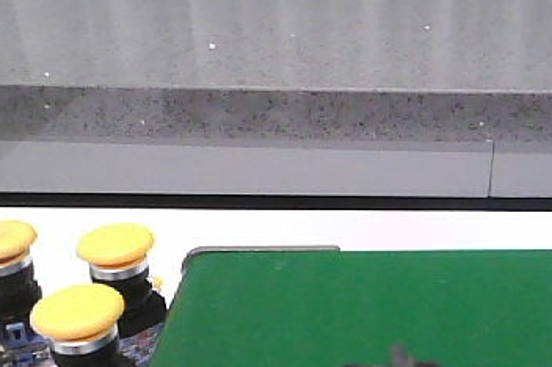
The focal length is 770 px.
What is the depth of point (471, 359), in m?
0.319
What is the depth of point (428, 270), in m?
0.381
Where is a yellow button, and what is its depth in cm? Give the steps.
Pixel: (77, 312)
Opposite edges: (32, 312), (121, 312)
Apparent size = 121 - 32 = 89 px
Actual size ~ 3.8 cm
Distance = focal length * actual size / apparent size = 770 * 3.8 / 89 = 32.9 cm
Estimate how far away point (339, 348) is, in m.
0.326
